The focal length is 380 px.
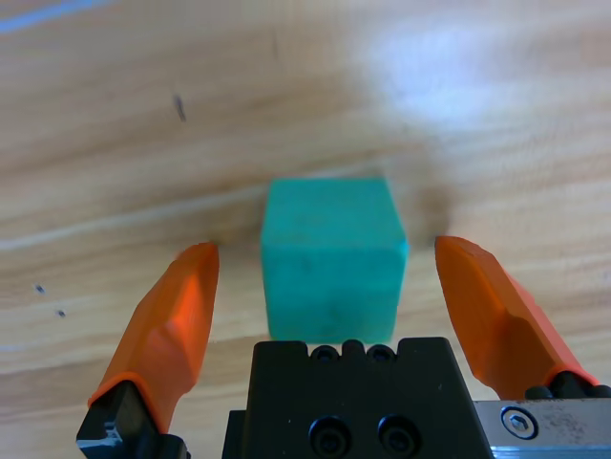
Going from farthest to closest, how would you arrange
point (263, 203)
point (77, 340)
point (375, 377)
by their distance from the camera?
1. point (77, 340)
2. point (263, 203)
3. point (375, 377)

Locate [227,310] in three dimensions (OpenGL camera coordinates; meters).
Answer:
(-0.035, -0.036, -0.172)

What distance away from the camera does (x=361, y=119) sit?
12.1 centimetres

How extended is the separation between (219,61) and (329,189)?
52 mm

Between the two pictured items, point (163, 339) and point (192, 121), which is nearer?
point (163, 339)

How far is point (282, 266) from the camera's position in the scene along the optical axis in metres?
0.103

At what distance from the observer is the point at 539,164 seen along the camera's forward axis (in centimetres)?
13.0

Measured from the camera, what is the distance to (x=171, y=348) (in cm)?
9.8

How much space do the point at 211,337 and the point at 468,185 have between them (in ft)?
0.438

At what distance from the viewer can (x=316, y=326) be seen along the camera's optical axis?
4.60 inches

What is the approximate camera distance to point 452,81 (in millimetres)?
114

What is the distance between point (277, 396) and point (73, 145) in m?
0.111

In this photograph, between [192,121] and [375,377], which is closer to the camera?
[375,377]

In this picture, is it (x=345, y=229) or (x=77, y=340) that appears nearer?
(x=345, y=229)

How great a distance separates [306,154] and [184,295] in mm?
60

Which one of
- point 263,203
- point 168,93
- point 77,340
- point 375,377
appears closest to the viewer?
point 375,377

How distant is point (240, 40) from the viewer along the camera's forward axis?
107 mm

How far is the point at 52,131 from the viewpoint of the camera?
12.3 centimetres

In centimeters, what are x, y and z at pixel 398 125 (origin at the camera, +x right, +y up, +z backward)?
(3.1, 3.5, -12.2)

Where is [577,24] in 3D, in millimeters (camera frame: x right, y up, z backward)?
(77, 58, -104)

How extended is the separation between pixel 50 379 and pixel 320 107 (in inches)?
8.16

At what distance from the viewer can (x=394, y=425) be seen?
6.4cm

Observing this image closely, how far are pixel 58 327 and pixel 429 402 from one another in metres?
0.182
